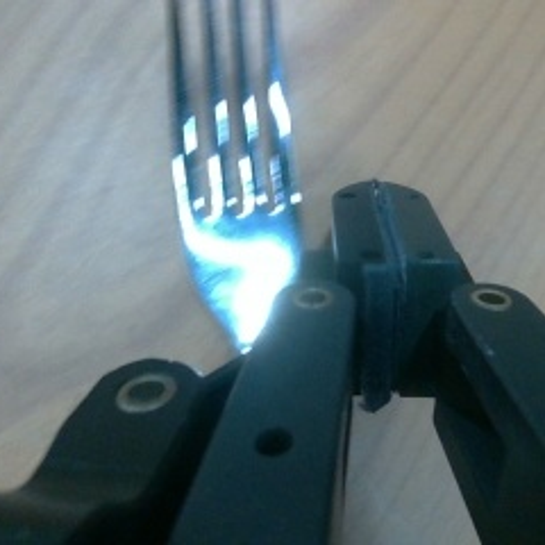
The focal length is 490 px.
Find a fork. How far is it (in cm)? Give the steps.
Pixel: (239, 196)
Edges: (173, 180), (290, 166)
Apparent size = sqrt((290 - 173)^2 + (180 - 166)^2) = 118 px
True size: about 2.4 cm
Distance from the camera = focal length * true size / apparent size = 490 * 2.4 / 118 = 10.0 cm
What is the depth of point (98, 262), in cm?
9.4
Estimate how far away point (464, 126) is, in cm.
11.5
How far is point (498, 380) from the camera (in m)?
0.063
